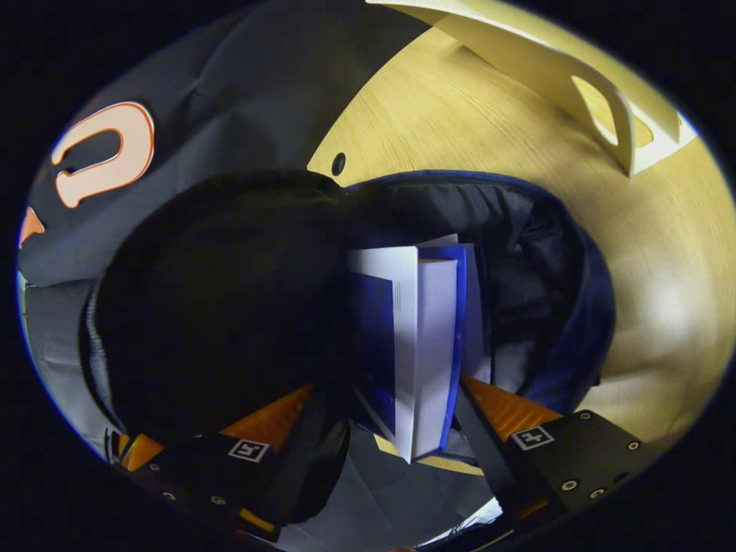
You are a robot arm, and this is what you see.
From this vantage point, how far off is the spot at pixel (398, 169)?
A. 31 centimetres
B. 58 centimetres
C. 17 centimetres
A
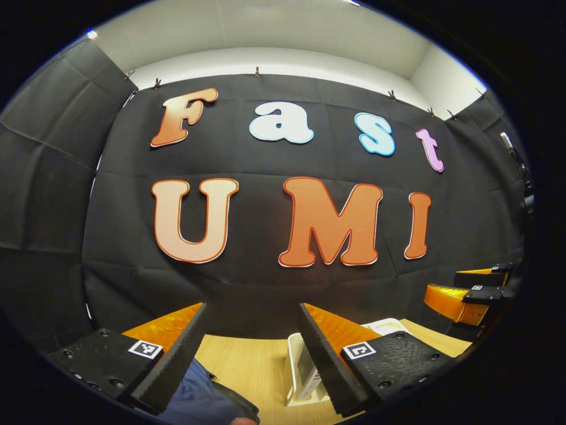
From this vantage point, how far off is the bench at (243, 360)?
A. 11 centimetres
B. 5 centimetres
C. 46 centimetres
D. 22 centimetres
C
